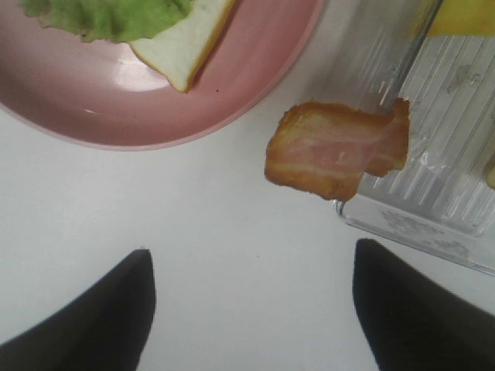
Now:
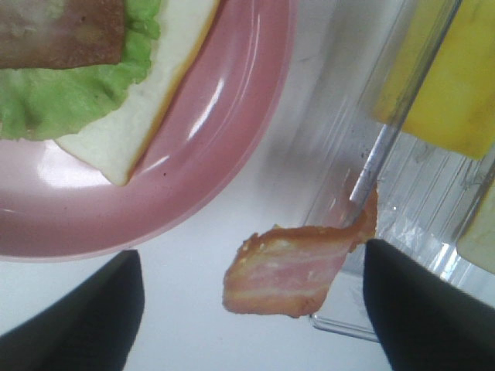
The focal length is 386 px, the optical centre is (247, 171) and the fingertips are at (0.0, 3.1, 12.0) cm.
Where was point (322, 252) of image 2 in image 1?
[352, 134]
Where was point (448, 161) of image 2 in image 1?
[479, 93]
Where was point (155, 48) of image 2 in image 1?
out of view
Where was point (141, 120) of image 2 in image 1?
[202, 32]
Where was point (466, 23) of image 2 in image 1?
out of view
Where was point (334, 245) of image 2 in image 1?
[363, 129]
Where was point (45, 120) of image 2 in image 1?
[126, 27]
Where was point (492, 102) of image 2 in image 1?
out of view
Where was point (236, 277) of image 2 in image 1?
[276, 148]
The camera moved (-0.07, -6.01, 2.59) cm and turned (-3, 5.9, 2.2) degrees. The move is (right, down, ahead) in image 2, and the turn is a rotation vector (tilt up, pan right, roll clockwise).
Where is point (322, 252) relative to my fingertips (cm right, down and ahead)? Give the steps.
Match in image 1: (352, 134)
Lens distortion: small
Corrected for the turn = (352, 134) rotated by (3, -5.9, -2.2) degrees = (309, 111)
Disparity in y = 111 - 252 = -141 px
Pixels from centre = 111 - 171 = -60 px
Depth = (focal length * move down - pixels from centre * move ahead) / disparity = (386 * (-6.01) - (-60) * 2.59) / (-141) = (-2319.86 - (-155.4)) / (-141) = -2164.46 / (-141) = 15.4 cm
Right of the camera = (x - centre x) * depth / focal length = (322 - 247) * 15.4 / 386 = 3.0 cm
Down from the camera = (y - centre y) * depth / focal length = (252 - 171) * 15.4 / 386 = 3.2 cm
From the fingertips = (right, down, depth) - fingertips = (3.0, 3.2, 15.4) - (0.0, 3.1, 12.0) = (3.0, 0.1, 3.4) cm
Between the fingers? no
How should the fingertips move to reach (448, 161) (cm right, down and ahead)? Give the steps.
Match in image 1: (479, 93)
Lens distortion: small
Corrected for the turn = (479, 93) rotated by (3, -5.9, -2.2) degrees = (427, 69)
Disparity in y = 69 - 161 = -92 px
Pixels from centre = 69 - 171 = -102 px
Depth = (focal length * move down - pixels from centre * move ahead) / disparity = (386 * (-6.01) - (-102) * 2.59) / (-92) = (-2319.86 - (-264.18)) / (-92) = -2055.68 / (-92) = 22.3 cm
Right of the camera ~ 11.4 cm
Down from the camera ~ -0.5 cm
From the fingertips = (right, down, depth) - fingertips = (11.4, -0.5, 22.3) - (0.0, 3.1, 12.0) = (11.4, -3.6, 10.3) cm
Between the fingers? no
